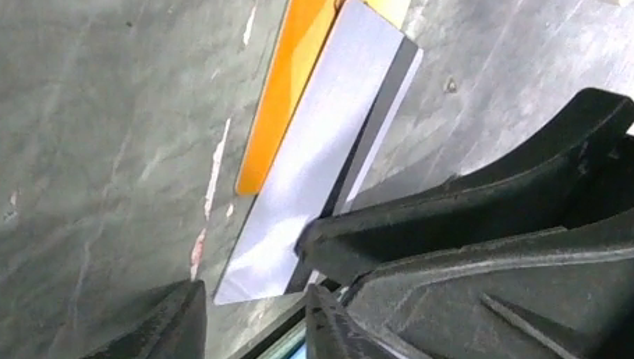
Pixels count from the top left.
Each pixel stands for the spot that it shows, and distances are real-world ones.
[request] Checking: how far is point 91,48 from point 201,260?
[reply] 6.5 cm
[request] Checking: how far is point 21,24 from point 389,195?
[reply] 15.9 cm
[request] Checking: how far is point 326,319 from point 521,260?
[reply] 6.3 cm
[request] Out of point 201,260 and point 21,24, which is closer in?
[reply] point 21,24
[request] Which lies at the greater depth: point 521,260 or point 91,48?
[reply] point 521,260
[request] Which of these is closer to the viewer: point 326,319 or point 389,195?
[reply] point 326,319
[request] If I'm looking through this camera, how far away is point 293,240?
[reply] 17.8 cm
